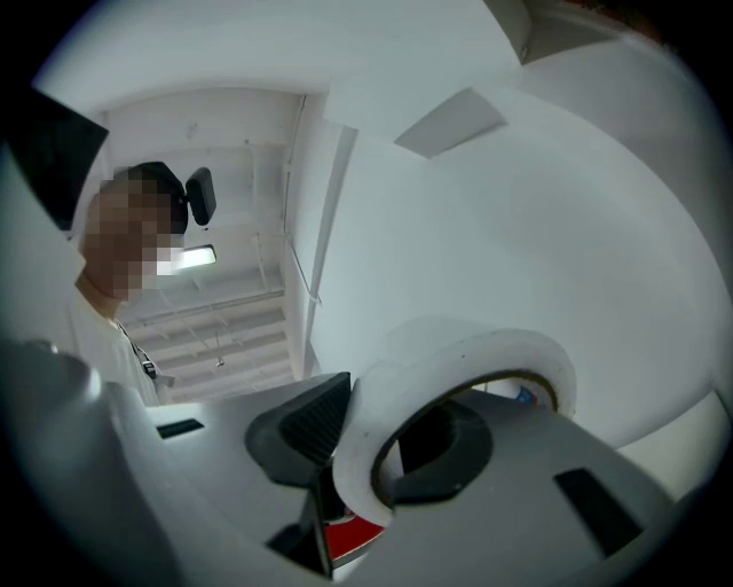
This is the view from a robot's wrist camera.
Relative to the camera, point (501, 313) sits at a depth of 30.7 centimeters.
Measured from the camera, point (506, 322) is 29.9 centimeters away.
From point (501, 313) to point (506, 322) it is 2.3 centimeters.
